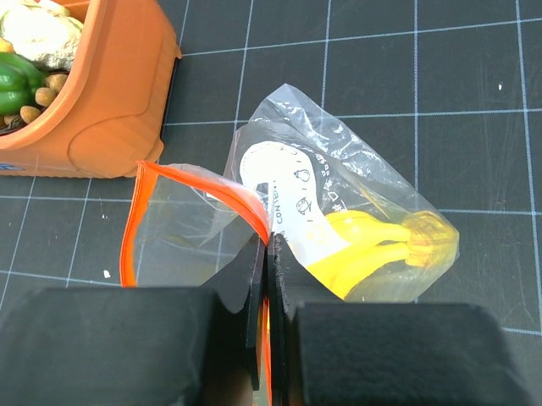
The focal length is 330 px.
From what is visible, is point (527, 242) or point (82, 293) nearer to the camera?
point (82, 293)

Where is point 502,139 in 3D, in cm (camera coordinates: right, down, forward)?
(23.4, -6.5, 33.4)

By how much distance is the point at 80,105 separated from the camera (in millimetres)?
293

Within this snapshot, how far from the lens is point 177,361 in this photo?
34mm

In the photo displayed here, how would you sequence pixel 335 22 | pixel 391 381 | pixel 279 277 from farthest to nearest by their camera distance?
1. pixel 335 22
2. pixel 279 277
3. pixel 391 381

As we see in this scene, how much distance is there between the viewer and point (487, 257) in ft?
1.026

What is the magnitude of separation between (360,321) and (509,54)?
0.436 meters

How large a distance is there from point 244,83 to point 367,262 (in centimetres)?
27.3

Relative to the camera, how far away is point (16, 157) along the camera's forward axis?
0.338 meters

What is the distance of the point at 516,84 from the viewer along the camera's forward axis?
34.3 centimetres

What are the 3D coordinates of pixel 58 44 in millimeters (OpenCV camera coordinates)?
(-265, -196, 405)

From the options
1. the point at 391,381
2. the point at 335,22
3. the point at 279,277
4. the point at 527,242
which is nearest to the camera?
the point at 391,381

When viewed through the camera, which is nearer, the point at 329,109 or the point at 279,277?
the point at 279,277

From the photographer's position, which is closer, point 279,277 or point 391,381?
point 391,381

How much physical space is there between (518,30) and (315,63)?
221 millimetres

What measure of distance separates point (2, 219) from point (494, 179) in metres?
0.637

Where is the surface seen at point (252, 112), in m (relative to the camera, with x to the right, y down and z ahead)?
(-0.025, -0.114, 0.417)

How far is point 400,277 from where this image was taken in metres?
0.321

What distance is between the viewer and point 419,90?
368 mm

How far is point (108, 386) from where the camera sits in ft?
0.107

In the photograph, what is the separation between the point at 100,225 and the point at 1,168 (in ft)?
0.466

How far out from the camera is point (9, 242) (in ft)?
1.535

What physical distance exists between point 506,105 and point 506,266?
16.7cm
